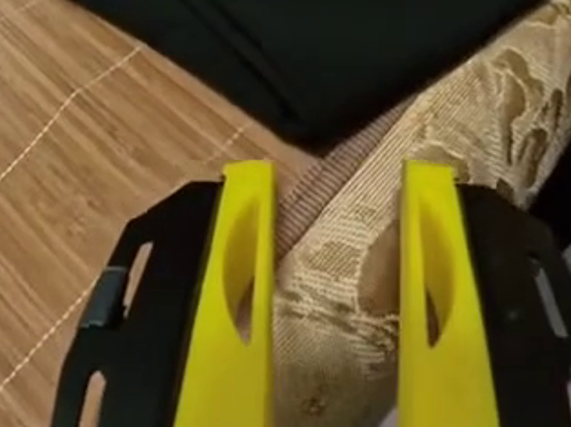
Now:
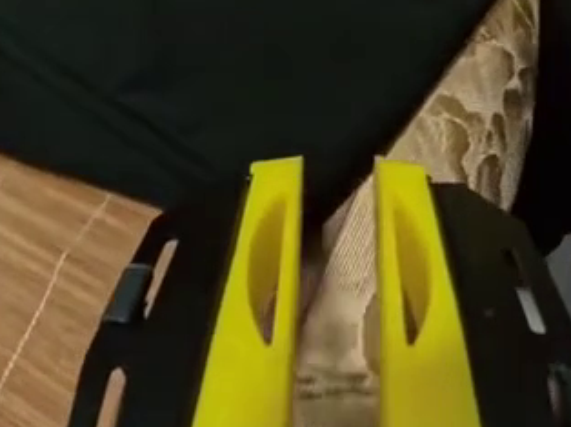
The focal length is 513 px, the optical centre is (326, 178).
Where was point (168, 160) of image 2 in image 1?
[210, 20]
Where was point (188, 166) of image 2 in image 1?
[229, 32]
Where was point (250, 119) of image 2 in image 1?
[304, 6]
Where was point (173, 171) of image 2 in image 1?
[213, 32]
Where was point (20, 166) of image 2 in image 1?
out of view
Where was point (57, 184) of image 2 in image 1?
[86, 22]
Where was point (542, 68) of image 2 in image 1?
out of view
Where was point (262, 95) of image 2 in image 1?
out of view
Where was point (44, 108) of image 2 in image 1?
out of view
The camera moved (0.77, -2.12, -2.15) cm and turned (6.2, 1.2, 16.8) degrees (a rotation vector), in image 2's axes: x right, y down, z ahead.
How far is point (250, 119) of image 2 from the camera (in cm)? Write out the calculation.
In image 1: (304, 6)
Lens distortion: small
Without the rotation = (304, 6) rotated by (-6.2, -1.2, -16.8) degrees = (255, 79)
Shift in y = 79 − 119 = -40 px
Pixels from centre = 79 − 178 = -99 px
Depth = (focal length × move down − pixels from centre × move ahead) / shift = (513 × (-2.12) − (-99) × (-2.15)) / (-40) = (-1087.56 − 212.85) / (-40) = -1300.41 / (-40) = 32.5 cm
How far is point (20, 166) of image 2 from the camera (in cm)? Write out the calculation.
In image 1: out of view, so can't triangulate
Estimated depth ≈ 31.8 cm
